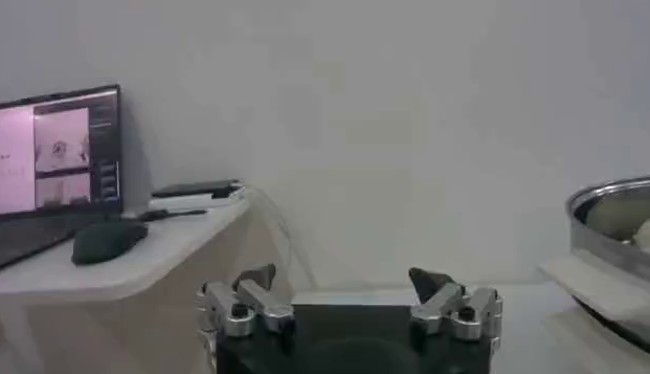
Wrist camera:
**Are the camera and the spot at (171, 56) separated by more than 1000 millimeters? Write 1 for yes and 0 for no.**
0

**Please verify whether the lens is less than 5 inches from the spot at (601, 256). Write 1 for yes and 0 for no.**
0

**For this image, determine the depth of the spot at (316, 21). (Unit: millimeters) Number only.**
610

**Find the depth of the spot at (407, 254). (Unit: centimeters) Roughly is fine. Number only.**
64

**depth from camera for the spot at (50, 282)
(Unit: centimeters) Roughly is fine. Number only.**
38

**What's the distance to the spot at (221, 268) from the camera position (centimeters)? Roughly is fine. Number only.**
72

